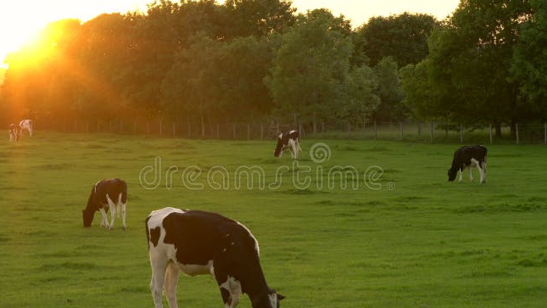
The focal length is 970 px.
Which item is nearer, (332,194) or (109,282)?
(109,282)

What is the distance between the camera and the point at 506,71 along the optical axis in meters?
68.6

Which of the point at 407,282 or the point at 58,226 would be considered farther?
the point at 58,226

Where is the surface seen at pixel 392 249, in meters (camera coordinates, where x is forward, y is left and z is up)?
(23.76, -2.91, -2.35)

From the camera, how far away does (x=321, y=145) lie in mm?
66722

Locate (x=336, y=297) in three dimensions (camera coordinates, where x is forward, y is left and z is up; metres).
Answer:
(17.43, -1.13, -2.58)

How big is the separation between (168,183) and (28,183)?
6254 mm

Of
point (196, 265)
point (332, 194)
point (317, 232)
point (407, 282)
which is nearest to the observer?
point (196, 265)

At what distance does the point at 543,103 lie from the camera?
65479mm

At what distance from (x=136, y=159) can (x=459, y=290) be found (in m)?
41.6

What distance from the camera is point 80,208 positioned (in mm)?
34123

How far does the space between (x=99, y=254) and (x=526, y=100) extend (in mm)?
50546

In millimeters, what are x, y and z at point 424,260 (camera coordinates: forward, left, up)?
(21730, -3388, -2380)

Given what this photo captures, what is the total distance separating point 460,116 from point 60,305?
5603 cm

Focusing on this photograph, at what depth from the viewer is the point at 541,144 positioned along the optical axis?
6457 cm

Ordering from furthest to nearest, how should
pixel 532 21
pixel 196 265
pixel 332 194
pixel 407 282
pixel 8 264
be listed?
pixel 532 21 > pixel 332 194 > pixel 8 264 > pixel 407 282 > pixel 196 265

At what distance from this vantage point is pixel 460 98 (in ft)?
227

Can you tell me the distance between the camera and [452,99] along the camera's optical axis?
6989cm

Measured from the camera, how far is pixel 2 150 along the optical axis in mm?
67635

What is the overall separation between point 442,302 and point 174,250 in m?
4.94

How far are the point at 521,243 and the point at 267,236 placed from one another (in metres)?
6.82

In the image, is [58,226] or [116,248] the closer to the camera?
[116,248]

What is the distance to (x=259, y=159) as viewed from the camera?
5503 centimetres
